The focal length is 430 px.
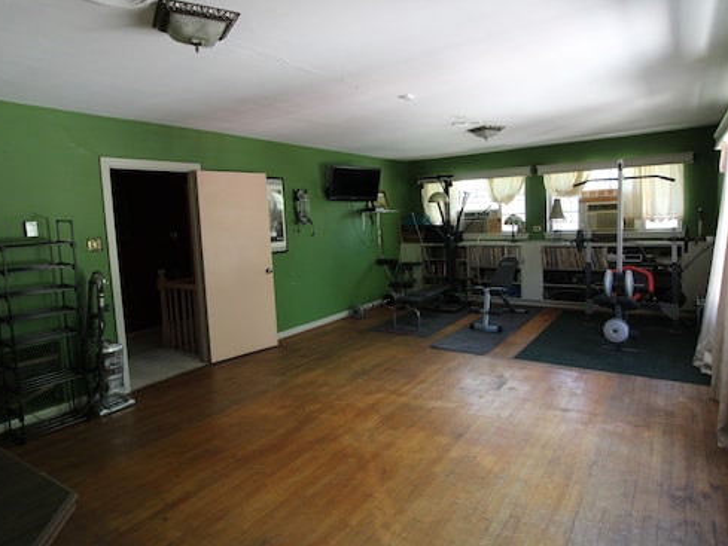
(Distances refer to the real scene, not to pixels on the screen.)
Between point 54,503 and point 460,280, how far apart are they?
6.52 m

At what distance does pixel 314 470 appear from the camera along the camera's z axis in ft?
8.83

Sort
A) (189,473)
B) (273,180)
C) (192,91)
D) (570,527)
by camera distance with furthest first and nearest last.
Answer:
1. (273,180)
2. (192,91)
3. (189,473)
4. (570,527)

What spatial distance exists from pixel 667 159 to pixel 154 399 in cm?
683

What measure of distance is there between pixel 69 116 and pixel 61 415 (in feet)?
8.12

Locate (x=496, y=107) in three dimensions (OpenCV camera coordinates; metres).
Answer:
(1.28, -1.59, 4.05)

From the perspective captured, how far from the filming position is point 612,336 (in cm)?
443

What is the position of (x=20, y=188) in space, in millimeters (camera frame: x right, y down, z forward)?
(-2654, -664, 3463)

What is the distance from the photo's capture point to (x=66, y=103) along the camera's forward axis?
11.5 feet

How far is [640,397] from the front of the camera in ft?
11.1

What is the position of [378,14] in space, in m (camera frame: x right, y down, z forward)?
(0.08, -1.28, 2.09)

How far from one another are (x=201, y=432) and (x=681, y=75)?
4.55 meters

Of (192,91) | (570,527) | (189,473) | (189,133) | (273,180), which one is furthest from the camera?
(273,180)

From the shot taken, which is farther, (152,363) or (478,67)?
(152,363)

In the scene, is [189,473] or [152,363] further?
[152,363]

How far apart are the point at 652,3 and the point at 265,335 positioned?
15.1 ft

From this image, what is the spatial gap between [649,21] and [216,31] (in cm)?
229

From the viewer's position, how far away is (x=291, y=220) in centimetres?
578

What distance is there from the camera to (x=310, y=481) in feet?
8.49

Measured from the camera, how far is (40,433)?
11.2 feet

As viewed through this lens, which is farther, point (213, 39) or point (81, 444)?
point (81, 444)

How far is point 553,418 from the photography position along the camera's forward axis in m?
3.13

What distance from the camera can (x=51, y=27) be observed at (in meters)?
2.15
